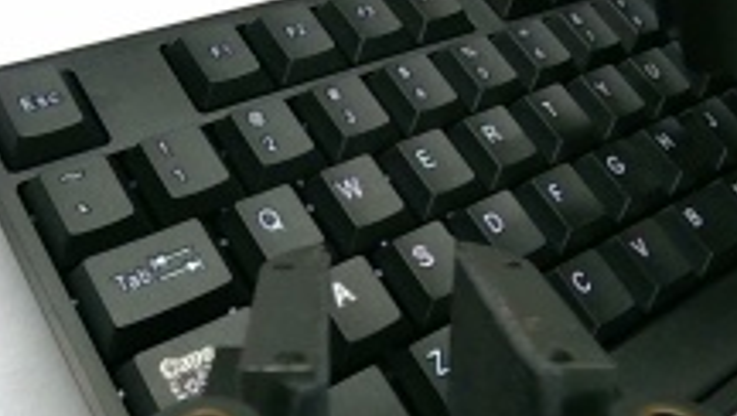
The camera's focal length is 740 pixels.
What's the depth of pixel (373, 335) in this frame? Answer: 129 millimetres.
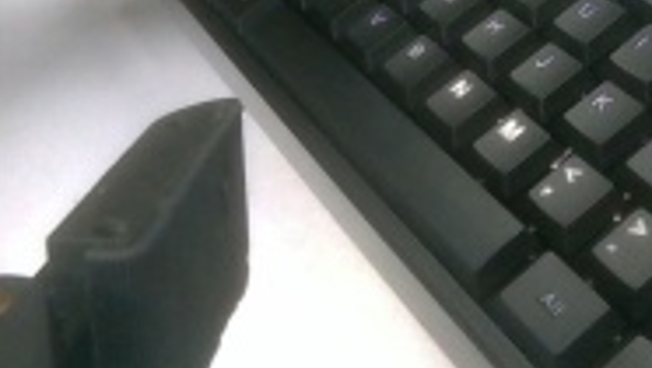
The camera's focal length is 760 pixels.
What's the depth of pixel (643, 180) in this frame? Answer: 151 millimetres.
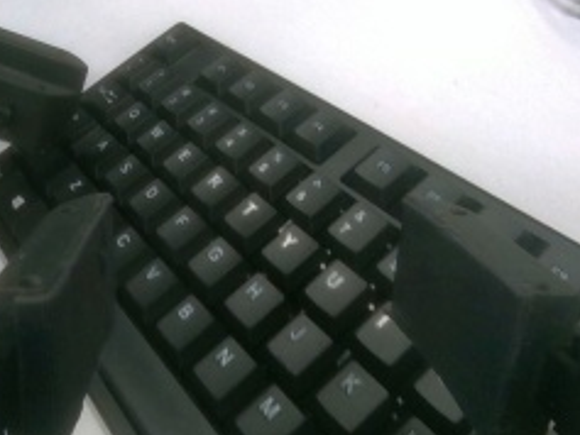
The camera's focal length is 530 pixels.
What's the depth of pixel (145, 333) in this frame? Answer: 161 millimetres.
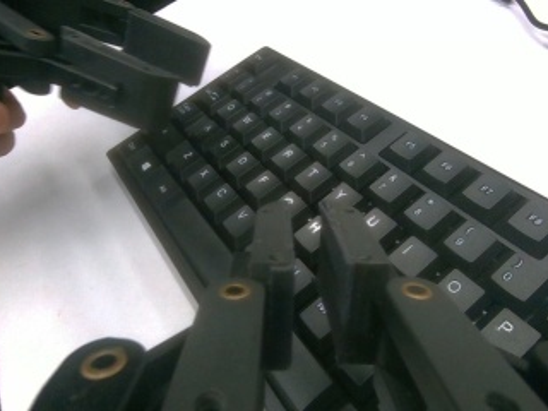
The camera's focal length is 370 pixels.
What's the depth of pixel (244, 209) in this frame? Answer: 168 millimetres.
